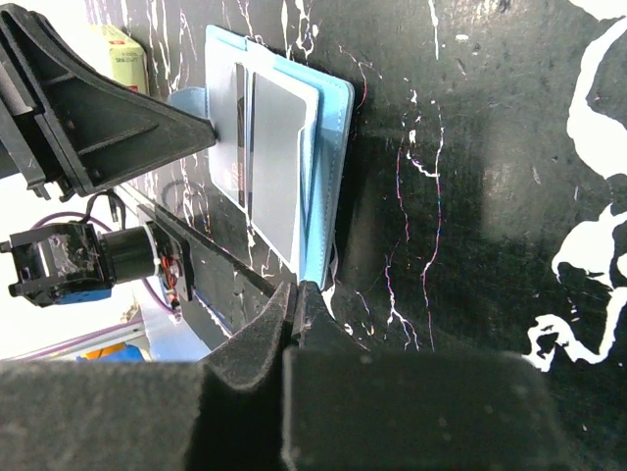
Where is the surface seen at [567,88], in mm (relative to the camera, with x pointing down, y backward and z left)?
(-37, -107, -65)

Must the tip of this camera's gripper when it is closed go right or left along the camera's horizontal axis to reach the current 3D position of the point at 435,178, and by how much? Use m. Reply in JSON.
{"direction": "right", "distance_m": 0.048}

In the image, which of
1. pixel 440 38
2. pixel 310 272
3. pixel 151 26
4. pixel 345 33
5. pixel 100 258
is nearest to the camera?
pixel 440 38

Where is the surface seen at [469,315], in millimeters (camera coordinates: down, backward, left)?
(28, -149, -55)

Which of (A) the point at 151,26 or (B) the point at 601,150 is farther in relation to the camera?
(A) the point at 151,26

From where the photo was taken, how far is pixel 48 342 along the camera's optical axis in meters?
0.76

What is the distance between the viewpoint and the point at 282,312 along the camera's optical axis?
0.361ft

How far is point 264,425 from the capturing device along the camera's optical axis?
0.06 meters

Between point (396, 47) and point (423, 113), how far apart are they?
2.7 cm

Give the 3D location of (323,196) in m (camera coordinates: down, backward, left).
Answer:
(-0.018, -0.194, -0.005)

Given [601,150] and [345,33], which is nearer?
[601,150]

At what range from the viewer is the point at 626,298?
0.346 feet

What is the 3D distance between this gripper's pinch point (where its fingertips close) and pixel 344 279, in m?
0.06

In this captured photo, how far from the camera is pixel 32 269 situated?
1.375 feet

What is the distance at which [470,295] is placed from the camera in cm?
14.7

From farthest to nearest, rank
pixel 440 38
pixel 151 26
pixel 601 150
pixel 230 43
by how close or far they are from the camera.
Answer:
pixel 151 26, pixel 230 43, pixel 440 38, pixel 601 150

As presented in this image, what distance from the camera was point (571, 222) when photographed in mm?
113

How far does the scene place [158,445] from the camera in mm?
31

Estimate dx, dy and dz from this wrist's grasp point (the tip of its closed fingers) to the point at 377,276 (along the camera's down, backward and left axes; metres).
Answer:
(-0.001, -0.038, -0.034)

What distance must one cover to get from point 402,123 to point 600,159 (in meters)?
0.07

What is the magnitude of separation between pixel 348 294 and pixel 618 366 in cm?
11.8

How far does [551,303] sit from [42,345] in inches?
33.80

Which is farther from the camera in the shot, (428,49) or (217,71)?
(217,71)

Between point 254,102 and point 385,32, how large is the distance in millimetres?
90

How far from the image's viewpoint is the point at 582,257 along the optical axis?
112 millimetres

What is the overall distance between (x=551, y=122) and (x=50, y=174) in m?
0.24

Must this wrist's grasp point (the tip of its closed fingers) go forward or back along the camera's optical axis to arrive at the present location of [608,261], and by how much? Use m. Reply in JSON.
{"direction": "back", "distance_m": 0.042}
